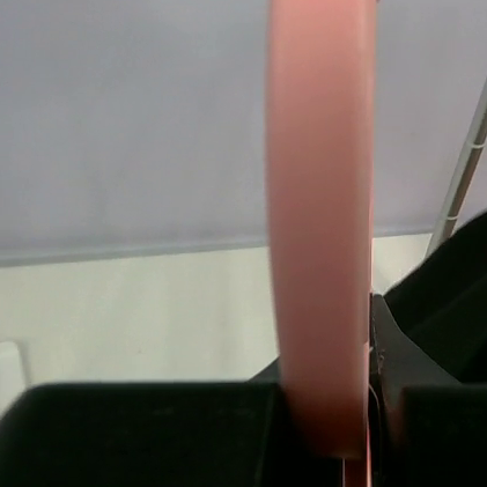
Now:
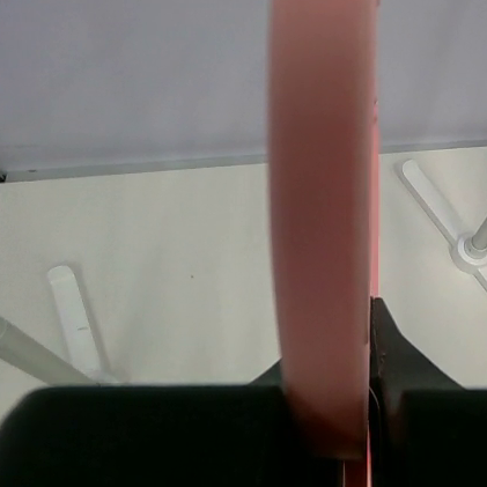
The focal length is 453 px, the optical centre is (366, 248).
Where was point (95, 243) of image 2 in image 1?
[45, 322]
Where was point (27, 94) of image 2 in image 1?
[0, 185]
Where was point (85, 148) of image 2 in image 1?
[47, 237]
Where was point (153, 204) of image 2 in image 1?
[107, 286]
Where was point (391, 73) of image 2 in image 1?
hidden
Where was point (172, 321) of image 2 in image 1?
hidden
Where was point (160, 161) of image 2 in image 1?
[118, 249]
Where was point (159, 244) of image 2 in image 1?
[109, 322]
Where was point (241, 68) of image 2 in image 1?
[197, 163]
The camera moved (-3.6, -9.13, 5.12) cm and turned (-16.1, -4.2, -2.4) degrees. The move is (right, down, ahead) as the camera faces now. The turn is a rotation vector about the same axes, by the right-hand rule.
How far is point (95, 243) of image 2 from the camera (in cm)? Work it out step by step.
Match in image 1: (45, 322)
Lens distortion: too large to triangulate
Depth ≈ 62.2 cm
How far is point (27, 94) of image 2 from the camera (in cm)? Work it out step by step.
Match in image 1: (0, 185)
Lens distortion: too large to triangulate
Depth ≈ 56.0 cm
